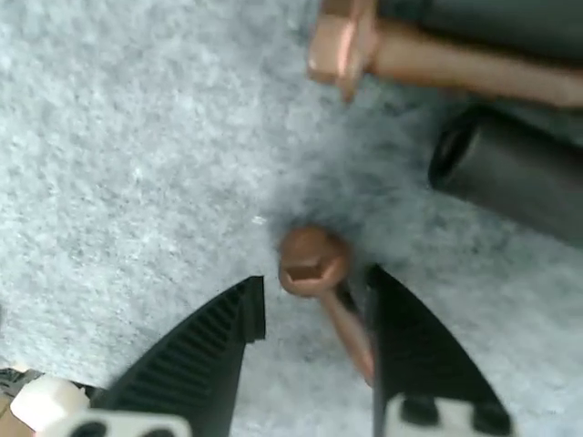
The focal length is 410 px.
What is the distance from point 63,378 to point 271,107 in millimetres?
216

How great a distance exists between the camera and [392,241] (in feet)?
0.361

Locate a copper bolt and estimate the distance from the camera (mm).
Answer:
(311,259), 101 mm

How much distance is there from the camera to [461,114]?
8.2 centimetres

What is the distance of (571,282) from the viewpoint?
0.105 metres

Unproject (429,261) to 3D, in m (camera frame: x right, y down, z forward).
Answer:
(0.038, 0.012, 0.112)

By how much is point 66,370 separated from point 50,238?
11.8 cm

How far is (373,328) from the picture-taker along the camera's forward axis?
101 millimetres

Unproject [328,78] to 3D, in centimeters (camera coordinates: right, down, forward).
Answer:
(0.6, -2.4, 6.9)

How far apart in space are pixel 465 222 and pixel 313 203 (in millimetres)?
37

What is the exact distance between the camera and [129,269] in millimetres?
148

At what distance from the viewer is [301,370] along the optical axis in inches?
6.58

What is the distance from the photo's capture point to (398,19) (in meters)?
0.069

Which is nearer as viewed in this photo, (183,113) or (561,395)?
(183,113)

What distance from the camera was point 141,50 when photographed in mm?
90

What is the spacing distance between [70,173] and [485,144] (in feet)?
0.363

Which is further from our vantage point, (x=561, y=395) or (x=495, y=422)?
(x=561, y=395)

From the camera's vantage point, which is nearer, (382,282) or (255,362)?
(382,282)
